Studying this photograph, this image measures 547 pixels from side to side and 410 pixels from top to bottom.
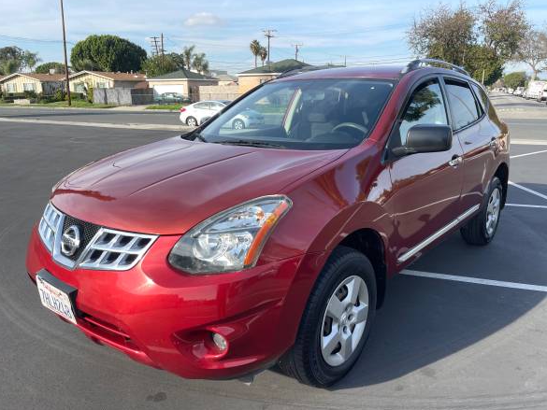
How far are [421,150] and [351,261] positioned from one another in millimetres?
954

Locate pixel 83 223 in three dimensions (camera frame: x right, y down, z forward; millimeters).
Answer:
(-923, 91, 2286)

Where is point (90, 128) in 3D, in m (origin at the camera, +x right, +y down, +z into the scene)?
(-8.07, -3.38, 20.72)

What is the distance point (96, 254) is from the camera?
2.17 meters

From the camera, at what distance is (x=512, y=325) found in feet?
10.9

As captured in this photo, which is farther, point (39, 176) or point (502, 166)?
point (39, 176)

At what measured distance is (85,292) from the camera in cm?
215

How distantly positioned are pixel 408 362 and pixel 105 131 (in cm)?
1849

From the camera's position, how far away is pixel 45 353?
298 cm

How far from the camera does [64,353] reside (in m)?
2.98

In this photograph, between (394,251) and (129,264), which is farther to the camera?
(394,251)

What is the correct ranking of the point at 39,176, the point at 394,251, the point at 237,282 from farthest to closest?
1. the point at 39,176
2. the point at 394,251
3. the point at 237,282

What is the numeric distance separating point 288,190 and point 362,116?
116cm

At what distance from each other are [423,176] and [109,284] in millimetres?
2139

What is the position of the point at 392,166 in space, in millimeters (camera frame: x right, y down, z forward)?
(733, -237, 2891)

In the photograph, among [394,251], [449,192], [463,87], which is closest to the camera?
[394,251]

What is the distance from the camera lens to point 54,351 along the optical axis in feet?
9.84

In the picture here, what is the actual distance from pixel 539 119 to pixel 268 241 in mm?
28273

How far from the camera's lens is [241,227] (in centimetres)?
211

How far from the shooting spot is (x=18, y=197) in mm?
7090

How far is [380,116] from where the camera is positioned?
3.04 metres

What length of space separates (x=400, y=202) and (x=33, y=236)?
87.9 inches

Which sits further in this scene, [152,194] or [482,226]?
[482,226]
